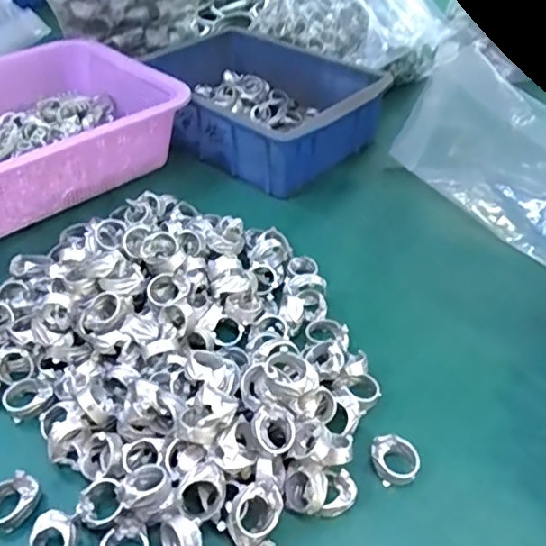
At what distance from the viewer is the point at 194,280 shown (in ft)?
1.337

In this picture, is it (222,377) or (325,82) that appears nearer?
(222,377)

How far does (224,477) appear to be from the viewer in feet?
0.998

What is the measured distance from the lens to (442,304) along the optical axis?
1.460 feet

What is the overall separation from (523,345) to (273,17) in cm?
49.8

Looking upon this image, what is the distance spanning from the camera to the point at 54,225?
51.1 centimetres

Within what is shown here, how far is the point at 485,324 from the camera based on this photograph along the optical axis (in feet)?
1.401

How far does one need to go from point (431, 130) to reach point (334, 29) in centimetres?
19.6

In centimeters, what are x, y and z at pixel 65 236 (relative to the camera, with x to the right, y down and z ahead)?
(-17.7, -3.1, 48.4)

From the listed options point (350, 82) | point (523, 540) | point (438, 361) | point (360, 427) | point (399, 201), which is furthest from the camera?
point (350, 82)

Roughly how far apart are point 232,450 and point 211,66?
1.725ft

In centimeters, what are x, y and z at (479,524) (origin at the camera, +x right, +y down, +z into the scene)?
(11.3, 13.7, 30.9)

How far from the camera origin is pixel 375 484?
0.326 m

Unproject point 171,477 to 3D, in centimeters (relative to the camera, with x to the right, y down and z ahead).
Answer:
(-5.4, 11.0, 30.4)

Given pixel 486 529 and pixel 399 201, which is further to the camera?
pixel 399 201

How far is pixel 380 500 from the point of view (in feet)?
1.048

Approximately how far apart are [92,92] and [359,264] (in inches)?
14.37

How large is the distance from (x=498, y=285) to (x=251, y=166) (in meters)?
0.248

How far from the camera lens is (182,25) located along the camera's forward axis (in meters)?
0.712

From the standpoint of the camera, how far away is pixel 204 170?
0.595 metres

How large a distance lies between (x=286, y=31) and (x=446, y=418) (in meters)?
0.492

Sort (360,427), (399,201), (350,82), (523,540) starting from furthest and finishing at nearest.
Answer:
1. (350,82)
2. (399,201)
3. (360,427)
4. (523,540)

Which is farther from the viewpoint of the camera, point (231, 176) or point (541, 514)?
point (231, 176)
